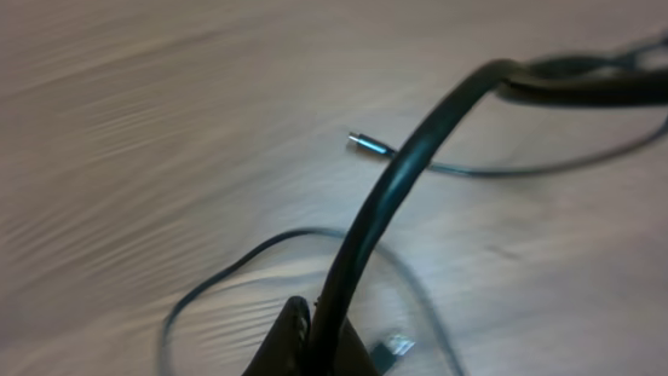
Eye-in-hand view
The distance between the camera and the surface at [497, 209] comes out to 28.5 centimetres.
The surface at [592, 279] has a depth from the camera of 27.2 centimetres.
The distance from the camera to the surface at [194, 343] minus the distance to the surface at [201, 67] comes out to -5.3 centimetres.
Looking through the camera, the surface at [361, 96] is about 31.0 centimetres away.
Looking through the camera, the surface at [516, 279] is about 27.3 centimetres away.
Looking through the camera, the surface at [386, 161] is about 29.7 centimetres away.
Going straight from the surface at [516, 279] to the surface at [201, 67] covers 29.0 centimetres.
